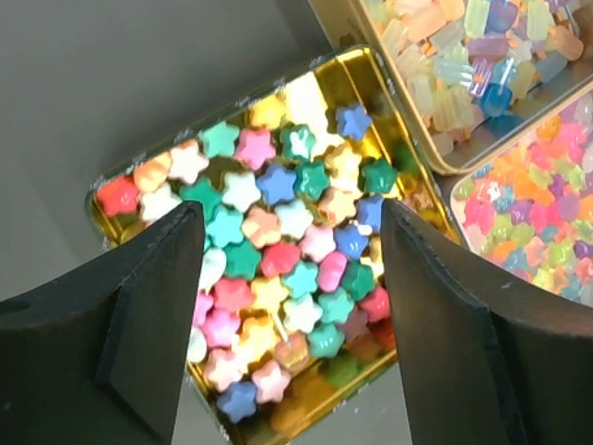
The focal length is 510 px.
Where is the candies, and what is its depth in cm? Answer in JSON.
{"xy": [267, 251], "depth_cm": 29.9}
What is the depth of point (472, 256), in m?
0.100
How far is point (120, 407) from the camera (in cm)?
8.1
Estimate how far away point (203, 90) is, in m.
0.300
